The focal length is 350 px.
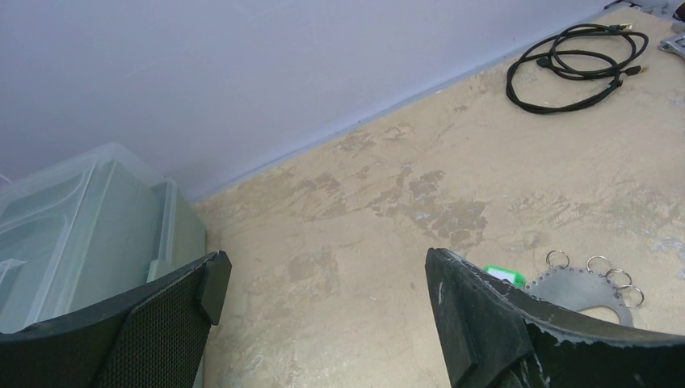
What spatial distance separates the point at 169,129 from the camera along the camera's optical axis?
1.937 ft

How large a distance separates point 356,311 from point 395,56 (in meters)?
0.451

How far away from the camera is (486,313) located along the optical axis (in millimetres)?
88

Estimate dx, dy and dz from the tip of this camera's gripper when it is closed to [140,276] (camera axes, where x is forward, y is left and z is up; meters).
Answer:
(0.249, 0.232, -0.067)

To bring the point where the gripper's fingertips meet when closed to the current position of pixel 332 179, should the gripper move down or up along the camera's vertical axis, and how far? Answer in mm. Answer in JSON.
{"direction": "up", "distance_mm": 55}

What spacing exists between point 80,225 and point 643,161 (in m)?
0.696

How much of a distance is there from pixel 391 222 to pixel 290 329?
0.203m

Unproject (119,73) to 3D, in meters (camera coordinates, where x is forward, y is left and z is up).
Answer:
(0.509, 0.339, 0.184)

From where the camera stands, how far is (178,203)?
20.45 inches

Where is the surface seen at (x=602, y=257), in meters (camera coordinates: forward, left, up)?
(0.404, -0.300, -0.071)

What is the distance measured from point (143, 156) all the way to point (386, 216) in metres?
0.438

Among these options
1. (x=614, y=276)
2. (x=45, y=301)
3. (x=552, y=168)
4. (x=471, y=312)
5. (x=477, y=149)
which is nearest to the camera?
(x=471, y=312)

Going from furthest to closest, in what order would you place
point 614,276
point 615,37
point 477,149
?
point 615,37
point 477,149
point 614,276

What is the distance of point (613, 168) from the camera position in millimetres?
468

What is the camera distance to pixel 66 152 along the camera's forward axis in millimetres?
558

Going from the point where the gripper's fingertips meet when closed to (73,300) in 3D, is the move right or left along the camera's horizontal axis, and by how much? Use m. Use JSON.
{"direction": "left", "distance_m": 0.244}

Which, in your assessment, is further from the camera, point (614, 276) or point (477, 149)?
point (477, 149)

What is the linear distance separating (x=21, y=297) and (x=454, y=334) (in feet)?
1.300

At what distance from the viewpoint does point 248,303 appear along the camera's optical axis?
494 mm

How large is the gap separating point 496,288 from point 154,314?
93mm

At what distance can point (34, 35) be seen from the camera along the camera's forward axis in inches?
17.65

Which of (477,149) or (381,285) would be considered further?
(477,149)

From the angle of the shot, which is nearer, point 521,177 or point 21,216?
point 21,216

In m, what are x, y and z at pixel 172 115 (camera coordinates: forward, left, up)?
(0.576, 0.293, 0.137)

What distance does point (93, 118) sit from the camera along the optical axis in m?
0.537

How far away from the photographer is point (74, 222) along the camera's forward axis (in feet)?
1.196

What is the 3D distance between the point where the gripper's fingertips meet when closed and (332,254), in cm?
36.4
